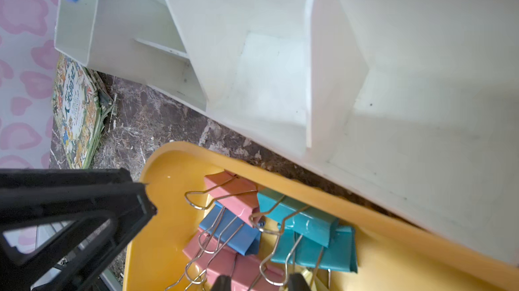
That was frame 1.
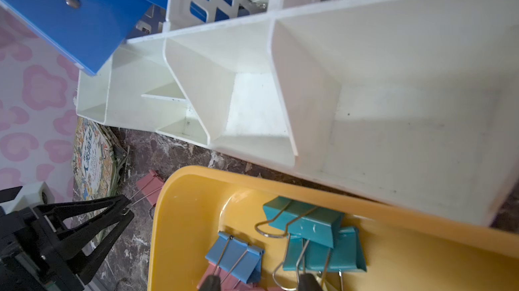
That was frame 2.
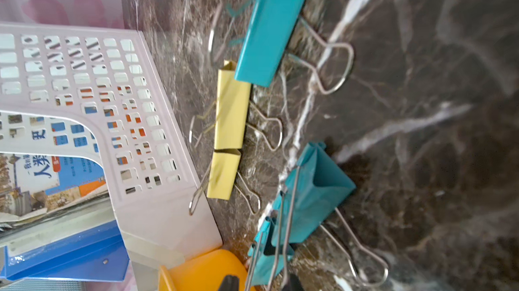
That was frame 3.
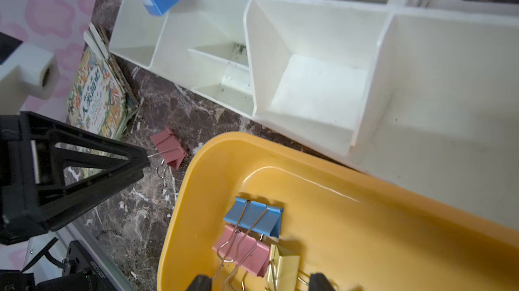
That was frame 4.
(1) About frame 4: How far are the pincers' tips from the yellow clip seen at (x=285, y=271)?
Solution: The yellow clip seen at (x=285, y=271) is 9.1cm away.
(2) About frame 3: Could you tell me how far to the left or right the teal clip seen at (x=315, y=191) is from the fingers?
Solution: 2.4cm right, approximately.
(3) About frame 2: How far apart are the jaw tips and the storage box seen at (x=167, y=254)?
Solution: I estimate 12.0cm.
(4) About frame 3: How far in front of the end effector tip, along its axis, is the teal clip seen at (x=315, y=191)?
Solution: Approx. 1.5cm.
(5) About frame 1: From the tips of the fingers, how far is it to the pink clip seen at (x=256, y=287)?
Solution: Approximately 6.2cm.
